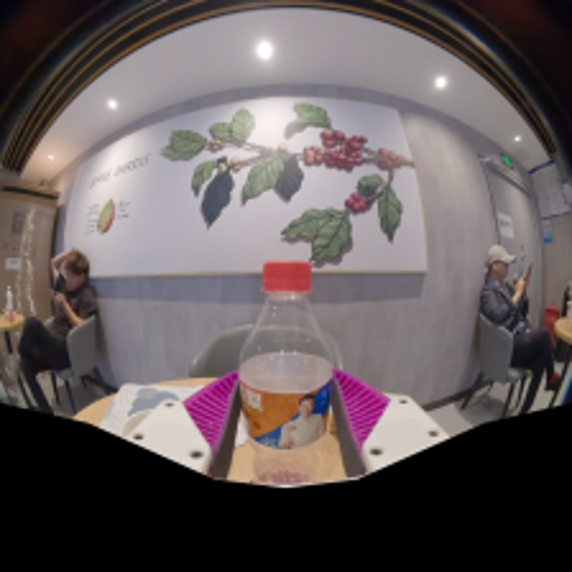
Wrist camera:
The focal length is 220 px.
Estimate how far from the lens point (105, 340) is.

Point (105, 340) sits about 51.5 inches away.

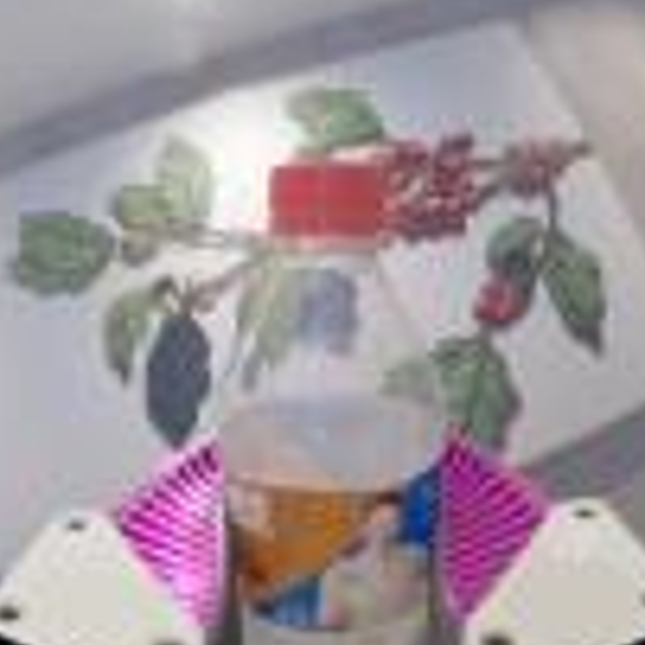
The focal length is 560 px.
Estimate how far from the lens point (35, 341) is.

Point (35, 341) sits about 54.2 inches away.

